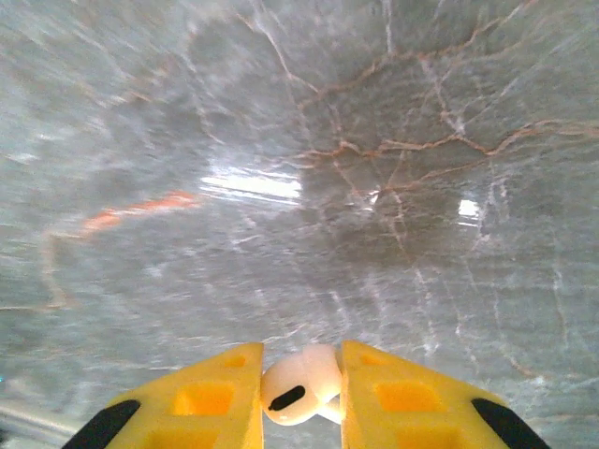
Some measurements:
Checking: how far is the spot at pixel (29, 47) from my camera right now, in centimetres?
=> 9.7 centimetres
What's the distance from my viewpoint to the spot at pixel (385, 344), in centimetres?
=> 12.5 centimetres
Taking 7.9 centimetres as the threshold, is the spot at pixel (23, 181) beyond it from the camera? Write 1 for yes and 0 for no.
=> 1
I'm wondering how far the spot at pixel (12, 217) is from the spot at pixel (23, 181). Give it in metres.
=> 0.023 metres
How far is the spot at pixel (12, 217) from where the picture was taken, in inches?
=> 5.5 inches
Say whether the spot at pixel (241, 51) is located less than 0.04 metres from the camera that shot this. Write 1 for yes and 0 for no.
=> 0
